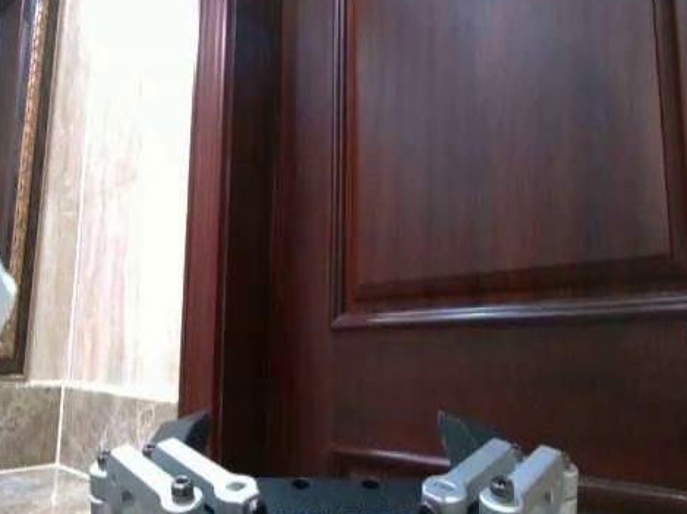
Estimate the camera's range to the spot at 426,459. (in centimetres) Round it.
58 cm.
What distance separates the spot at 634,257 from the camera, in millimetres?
496 mm.
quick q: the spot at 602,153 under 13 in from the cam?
No.
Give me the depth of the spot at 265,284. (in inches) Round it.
29 in.
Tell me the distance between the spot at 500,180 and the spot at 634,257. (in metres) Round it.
0.15 m.
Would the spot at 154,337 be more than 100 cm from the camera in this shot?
No.
